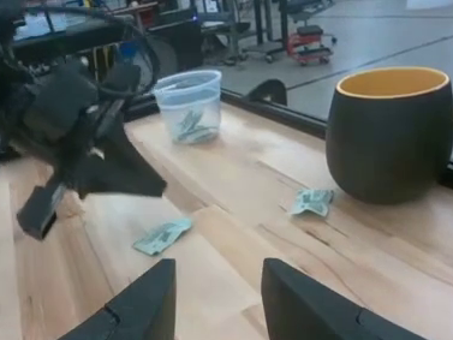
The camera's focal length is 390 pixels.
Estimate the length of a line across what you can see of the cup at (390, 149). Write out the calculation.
Physical span ~ 12.9 cm
Endpoints: (390, 67), (390, 204)
Span in pixels = 204 - 67 = 137 px
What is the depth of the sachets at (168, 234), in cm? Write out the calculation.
Physical span ~ 6.1 cm
Endpoints: (138, 250), (191, 223)
Span in pixels = sqrt((191 - 138)**2 + (250 - 223)**2) = 59 px
Depth = focal length * physical span / span in pixels = 390 * 6.1 / 59 = 40.3 cm
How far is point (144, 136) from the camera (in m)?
0.66
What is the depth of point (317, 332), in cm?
7.2
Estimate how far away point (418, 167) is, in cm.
32.3
